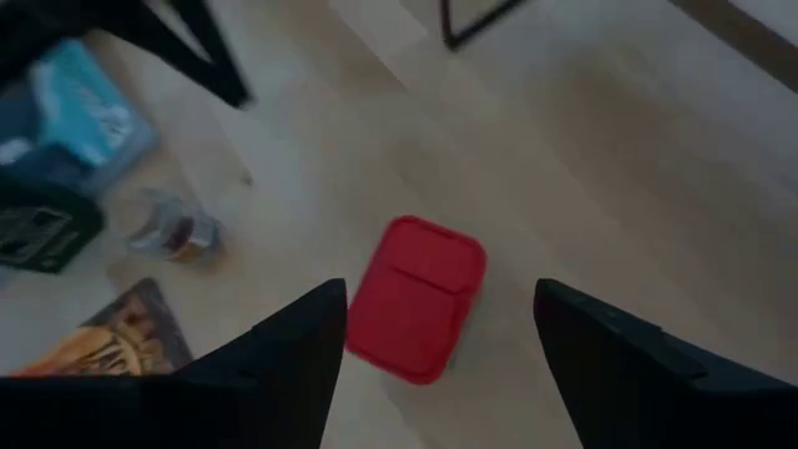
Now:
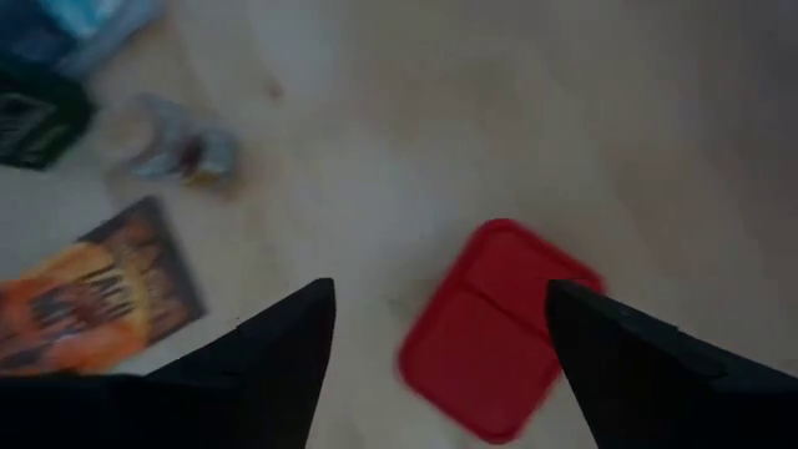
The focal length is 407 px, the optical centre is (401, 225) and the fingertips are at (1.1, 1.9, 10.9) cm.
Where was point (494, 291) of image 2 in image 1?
[404, 263]
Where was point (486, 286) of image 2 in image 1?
[398, 261]
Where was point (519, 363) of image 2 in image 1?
[431, 313]
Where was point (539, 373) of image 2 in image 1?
[448, 318]
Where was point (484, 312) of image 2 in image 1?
[399, 280]
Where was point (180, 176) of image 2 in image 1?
[171, 250]
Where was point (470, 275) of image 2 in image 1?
[386, 255]
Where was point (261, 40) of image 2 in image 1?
[235, 145]
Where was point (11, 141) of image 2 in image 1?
[35, 248]
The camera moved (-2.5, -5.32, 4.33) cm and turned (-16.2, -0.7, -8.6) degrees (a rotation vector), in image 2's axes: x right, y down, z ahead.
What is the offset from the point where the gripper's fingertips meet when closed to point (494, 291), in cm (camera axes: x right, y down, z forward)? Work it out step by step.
Same point in image 1: (404, 263)
Lens distortion: small
With the camera's turn undone = (404, 263) rotated by (16.2, 0.7, 8.6) degrees = (412, 148)
Shift in y = 148 - 291 = -143 px
Pixels from centre = 148 - 225 = -77 px
Depth = (focal length * move down - pixels from centre * move ahead) / shift = (407 * (-5.32) - (-77) * 4.33) / (-143) = (-2165.24 - (-333.41)) / (-143) = -1831.83 / (-143) = 12.8 cm
Right of the camera = (x - centre x) * depth / focal length = (494 - 401) * 12.8 / 407 = 2.9 cm
Down from the camera = (y - centre y) * depth / focal length = (291 - 225) * 12.8 / 407 = 2.1 cm
From the fingertips = (right, down, depth) - fingertips = (2.9, 2.1, 12.8) - (1.1, 1.9, 10.9) = (1.8, 0.2, 1.9) cm
If I closed now, would that point be between the fingertips? no
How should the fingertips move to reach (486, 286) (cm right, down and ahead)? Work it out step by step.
Same point in image 1: (398, 261)
Lens distortion: small
With the camera's turn undone = (398, 261) rotated by (16.2, 0.7, 8.6) degrees = (406, 145)
Shift in y = 145 - 286 = -141 px
Pixels from centre = 145 - 225 = -80 px
Depth = (focal length * move down - pixels from centre * move ahead) / shift = (407 * (-5.32) - (-80) * 4.33) / (-141) = (-2165.24 - (-346.4)) / (-141) = -1818.84 / (-141) = 12.9 cm
Right of the camera = (x - centre x) * depth / focal length = (486 - 401) * 12.9 / 407 = 2.7 cm
Down from the camera = (y - centre y) * depth / focal length = (286 - 225) * 12.9 / 407 = 1.9 cm
From the fingertips = (right, down, depth) - fingertips = (2.7, 1.9, 12.9) - (1.1, 1.9, 10.9) = (1.6, 0.0, 2.0) cm
If I closed now, would that point be between the fingertips? no
